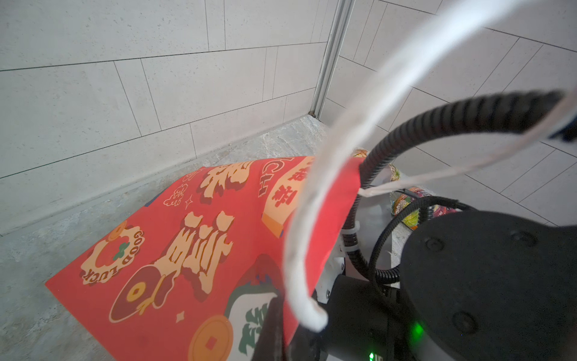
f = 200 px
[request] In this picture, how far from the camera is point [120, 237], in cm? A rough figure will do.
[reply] 24
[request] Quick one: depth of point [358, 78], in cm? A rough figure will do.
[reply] 64
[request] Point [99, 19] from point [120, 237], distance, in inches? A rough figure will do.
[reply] 11
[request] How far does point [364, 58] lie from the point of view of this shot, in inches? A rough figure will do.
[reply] 24
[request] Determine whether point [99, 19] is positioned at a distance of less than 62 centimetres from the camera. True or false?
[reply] True.
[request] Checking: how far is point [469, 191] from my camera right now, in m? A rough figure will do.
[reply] 0.56
